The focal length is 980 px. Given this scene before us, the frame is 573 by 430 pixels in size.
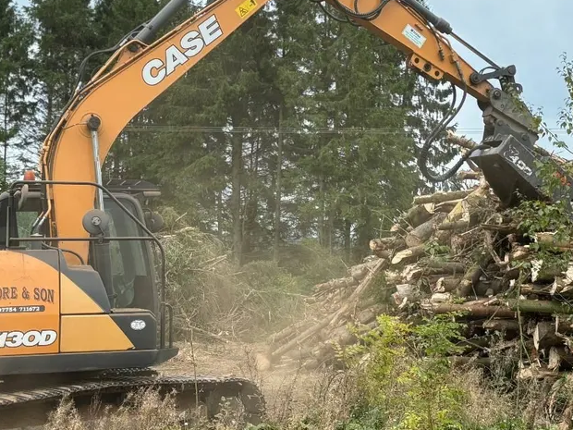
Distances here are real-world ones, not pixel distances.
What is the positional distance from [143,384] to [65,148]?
2329 mm

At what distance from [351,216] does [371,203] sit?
0.84 meters

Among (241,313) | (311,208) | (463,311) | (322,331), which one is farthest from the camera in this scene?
(311,208)

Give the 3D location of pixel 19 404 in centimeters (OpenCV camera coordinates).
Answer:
(-226, 161, 861)

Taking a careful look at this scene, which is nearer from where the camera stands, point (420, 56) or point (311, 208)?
point (420, 56)

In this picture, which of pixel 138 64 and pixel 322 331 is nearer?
pixel 138 64

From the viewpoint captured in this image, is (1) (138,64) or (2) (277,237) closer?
(1) (138,64)

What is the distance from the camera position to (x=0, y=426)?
8.59 meters

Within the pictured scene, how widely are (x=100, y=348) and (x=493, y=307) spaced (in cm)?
466

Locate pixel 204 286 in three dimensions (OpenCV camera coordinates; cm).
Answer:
(-154, 134, 1882)

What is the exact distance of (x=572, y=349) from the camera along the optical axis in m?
9.79

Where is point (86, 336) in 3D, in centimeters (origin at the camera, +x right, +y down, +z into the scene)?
(-174, 105, 876)

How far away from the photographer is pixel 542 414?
9.57 metres

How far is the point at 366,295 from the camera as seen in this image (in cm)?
1496

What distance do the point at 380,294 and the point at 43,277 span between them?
277 inches

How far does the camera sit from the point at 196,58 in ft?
33.1

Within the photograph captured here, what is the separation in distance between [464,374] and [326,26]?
24352 mm

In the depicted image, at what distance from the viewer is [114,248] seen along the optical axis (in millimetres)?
9374

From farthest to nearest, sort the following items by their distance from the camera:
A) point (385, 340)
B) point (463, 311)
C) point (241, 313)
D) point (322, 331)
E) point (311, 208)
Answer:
1. point (311, 208)
2. point (241, 313)
3. point (322, 331)
4. point (463, 311)
5. point (385, 340)

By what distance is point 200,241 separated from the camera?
19.3 m

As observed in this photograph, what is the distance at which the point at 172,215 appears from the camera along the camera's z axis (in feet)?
68.1

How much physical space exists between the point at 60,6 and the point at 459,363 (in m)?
27.7

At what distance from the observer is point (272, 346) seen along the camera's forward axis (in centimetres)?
1642
